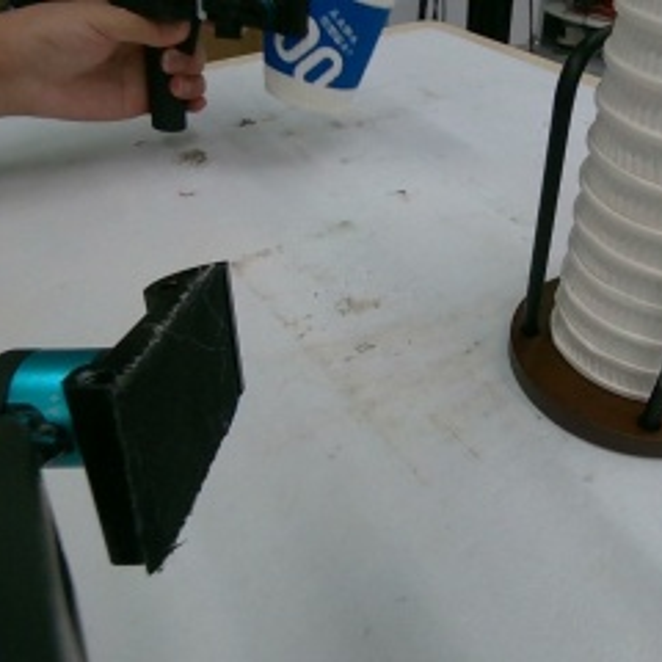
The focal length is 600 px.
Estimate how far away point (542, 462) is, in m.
0.222
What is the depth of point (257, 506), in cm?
20.9
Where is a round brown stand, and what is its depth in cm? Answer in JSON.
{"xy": [597, 415], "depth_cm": 22.5}
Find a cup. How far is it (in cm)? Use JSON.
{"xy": [313, 62], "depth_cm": 35.7}
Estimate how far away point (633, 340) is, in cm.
21.3
